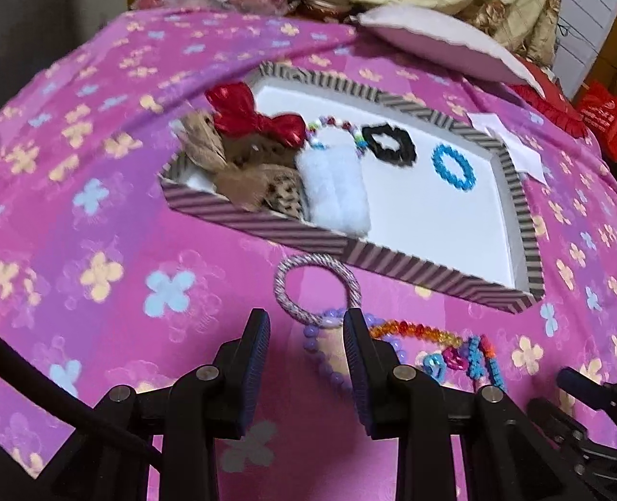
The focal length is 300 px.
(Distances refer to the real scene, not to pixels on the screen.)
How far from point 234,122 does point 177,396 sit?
0.234 meters

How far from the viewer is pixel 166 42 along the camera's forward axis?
1.344 feet

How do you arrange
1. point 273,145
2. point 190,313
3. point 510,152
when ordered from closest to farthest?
point 190,313 → point 273,145 → point 510,152

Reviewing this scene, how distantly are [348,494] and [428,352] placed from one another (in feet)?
0.383

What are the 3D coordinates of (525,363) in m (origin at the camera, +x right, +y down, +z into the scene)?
(0.194, 0.103, 0.198)

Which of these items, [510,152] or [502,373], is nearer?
[502,373]

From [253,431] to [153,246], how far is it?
15.2 centimetres

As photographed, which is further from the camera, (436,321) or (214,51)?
(214,51)

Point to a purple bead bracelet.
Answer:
(322, 356)

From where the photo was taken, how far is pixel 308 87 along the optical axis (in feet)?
1.086

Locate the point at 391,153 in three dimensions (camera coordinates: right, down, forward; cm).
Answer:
(8.6, -10.0, 28.7)

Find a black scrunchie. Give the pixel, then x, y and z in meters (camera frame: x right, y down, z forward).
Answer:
(390,142), at (0.093, -0.122, 0.312)

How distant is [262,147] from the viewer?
24.4 centimetres

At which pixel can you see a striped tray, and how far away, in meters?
(260, 224), 0.207 meters

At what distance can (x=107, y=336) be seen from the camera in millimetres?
165

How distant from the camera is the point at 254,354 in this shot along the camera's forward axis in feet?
0.299

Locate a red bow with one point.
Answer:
(237, 112)

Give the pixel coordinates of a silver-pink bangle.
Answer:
(317, 286)

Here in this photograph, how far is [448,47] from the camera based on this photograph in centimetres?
40.6

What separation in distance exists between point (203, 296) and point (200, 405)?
0.454ft

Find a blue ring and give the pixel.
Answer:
[453,167]

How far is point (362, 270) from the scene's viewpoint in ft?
0.733

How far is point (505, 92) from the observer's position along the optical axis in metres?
0.518
